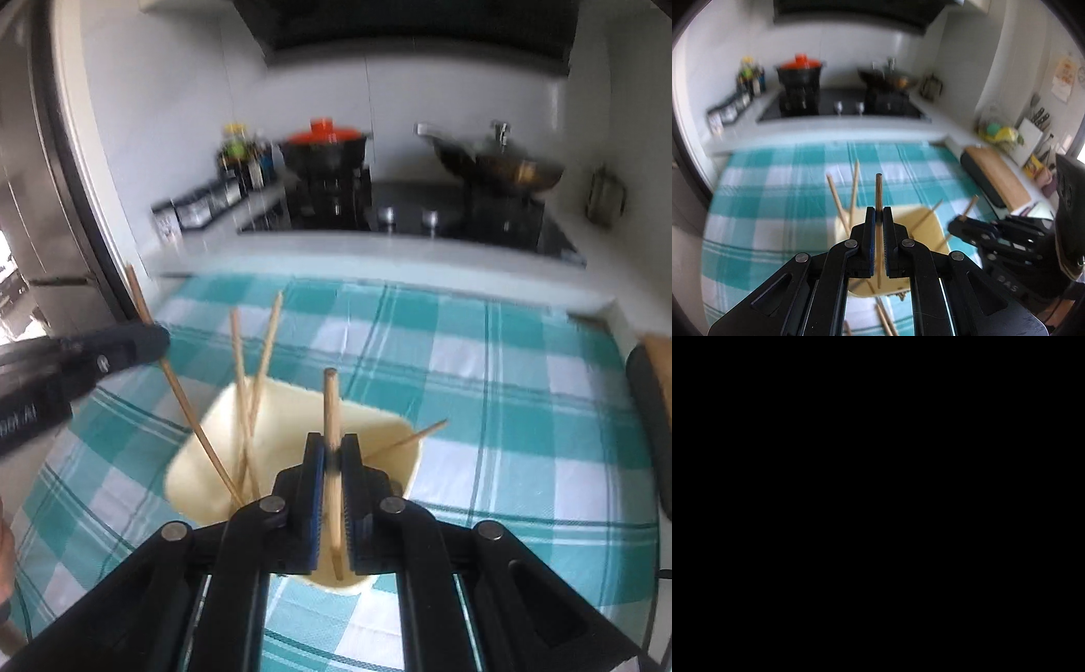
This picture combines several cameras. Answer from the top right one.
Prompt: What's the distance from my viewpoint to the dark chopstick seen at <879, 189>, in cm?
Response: 13.8cm

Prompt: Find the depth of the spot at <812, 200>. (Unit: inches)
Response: 14.4in

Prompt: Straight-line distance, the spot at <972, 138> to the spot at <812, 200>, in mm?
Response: 751mm

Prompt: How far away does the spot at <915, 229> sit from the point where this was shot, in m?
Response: 0.258m

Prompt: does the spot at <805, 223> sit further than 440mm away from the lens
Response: No

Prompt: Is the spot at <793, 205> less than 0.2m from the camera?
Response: No

